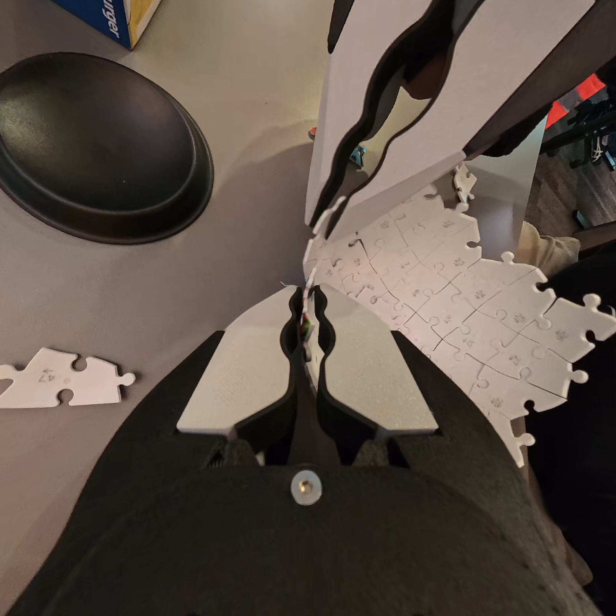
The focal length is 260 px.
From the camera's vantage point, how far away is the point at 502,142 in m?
0.11

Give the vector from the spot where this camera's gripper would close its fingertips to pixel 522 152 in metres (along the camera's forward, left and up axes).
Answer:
(0.163, -0.253, 0.174)

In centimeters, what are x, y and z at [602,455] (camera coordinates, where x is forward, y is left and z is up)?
(20.7, -23.6, -11.8)

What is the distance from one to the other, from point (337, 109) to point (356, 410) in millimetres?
109

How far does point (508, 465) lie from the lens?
0.184 feet

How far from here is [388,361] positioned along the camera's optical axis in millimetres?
82

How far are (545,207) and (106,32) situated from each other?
245.3 centimetres

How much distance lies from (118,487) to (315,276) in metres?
0.11

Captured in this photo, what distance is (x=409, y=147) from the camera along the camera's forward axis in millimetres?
96

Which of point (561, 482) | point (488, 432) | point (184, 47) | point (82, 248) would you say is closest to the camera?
point (488, 432)

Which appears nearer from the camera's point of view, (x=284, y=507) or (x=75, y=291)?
(x=284, y=507)

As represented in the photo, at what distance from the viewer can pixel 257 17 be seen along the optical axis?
16.9cm

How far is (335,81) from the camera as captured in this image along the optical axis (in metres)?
0.10

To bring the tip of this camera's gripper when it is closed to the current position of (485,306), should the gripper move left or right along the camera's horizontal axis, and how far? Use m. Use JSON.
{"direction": "right", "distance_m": 0.103}

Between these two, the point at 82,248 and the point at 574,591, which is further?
the point at 82,248

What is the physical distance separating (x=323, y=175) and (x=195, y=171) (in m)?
0.07

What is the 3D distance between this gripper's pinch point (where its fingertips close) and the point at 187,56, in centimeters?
14.9

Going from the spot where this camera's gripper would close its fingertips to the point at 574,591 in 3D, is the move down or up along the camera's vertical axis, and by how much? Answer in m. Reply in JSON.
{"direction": "down", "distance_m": 0.055}

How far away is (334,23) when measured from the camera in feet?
0.30

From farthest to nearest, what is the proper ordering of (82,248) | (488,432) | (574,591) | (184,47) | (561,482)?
(561,482)
(184,47)
(82,248)
(488,432)
(574,591)

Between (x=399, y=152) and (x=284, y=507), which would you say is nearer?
(x=284, y=507)

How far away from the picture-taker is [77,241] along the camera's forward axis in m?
0.12

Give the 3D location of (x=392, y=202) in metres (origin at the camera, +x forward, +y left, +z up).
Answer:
(0.109, -0.036, 0.045)

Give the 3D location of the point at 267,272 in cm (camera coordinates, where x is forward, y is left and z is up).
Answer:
(15.7, 2.5, 2.1)

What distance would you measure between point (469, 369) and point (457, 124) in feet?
0.41

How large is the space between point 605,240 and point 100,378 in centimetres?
238.5

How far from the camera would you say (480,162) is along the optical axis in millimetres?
267
